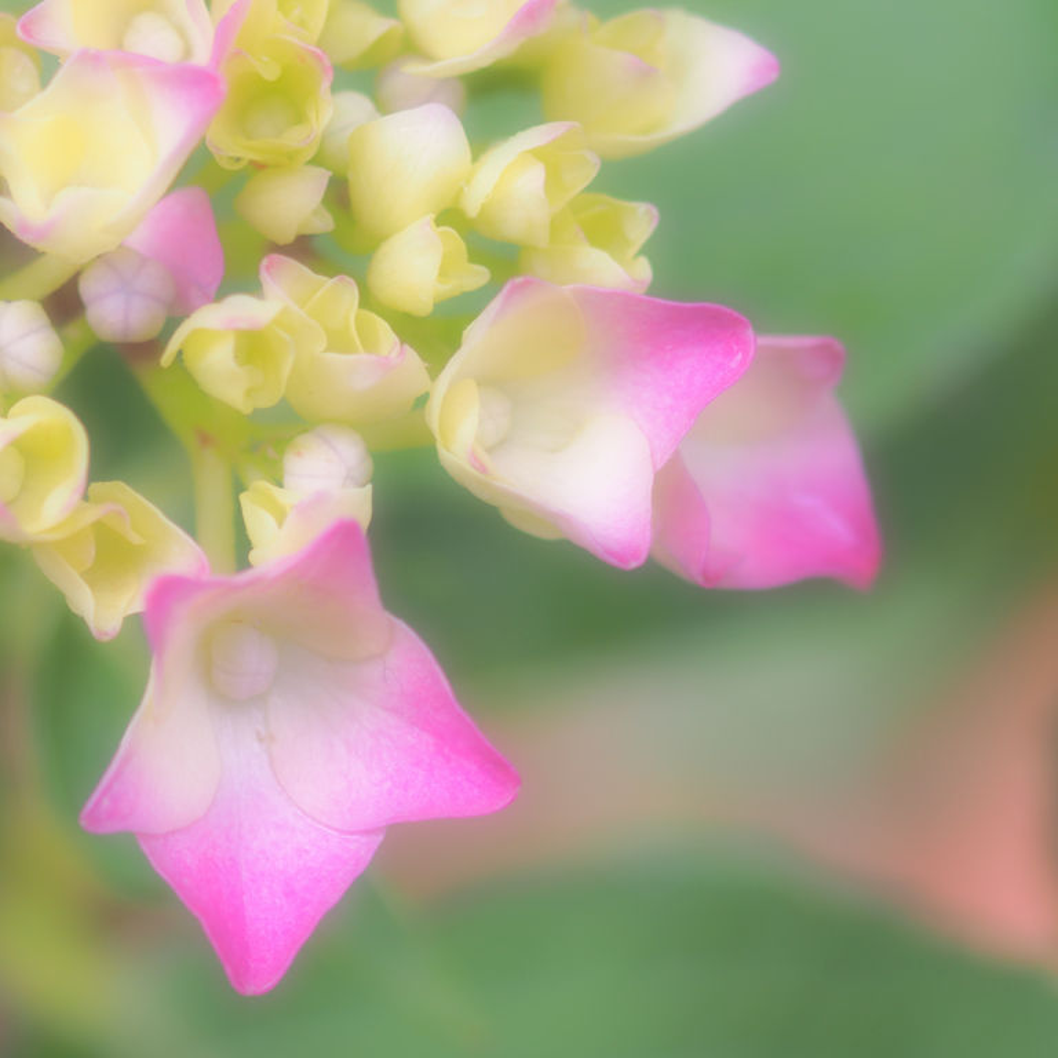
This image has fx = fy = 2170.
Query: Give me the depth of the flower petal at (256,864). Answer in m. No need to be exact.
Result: 0.10
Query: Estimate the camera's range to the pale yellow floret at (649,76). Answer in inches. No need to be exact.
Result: 4
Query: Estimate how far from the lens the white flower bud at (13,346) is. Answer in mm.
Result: 101
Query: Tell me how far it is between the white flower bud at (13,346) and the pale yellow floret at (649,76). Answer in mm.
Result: 36
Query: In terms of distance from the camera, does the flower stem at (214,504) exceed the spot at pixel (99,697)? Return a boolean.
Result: false
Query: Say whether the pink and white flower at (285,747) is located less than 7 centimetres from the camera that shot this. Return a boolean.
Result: false
